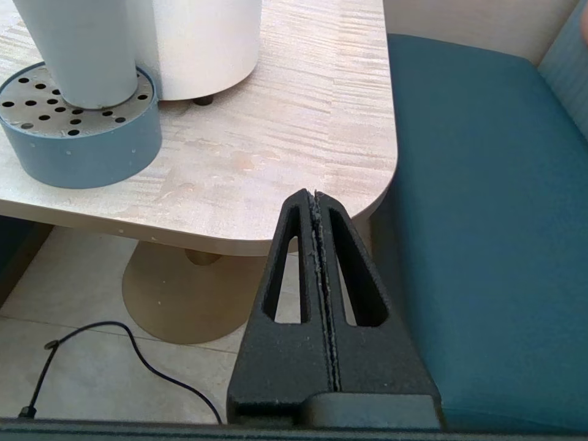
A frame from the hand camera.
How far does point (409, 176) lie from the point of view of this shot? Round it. 78 cm
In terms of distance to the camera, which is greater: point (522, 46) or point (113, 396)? point (522, 46)
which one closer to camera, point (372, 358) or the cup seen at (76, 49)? point (372, 358)
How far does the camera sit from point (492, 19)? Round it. 124 cm
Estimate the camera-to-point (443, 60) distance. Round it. 111 cm
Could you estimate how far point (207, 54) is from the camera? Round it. 36 cm
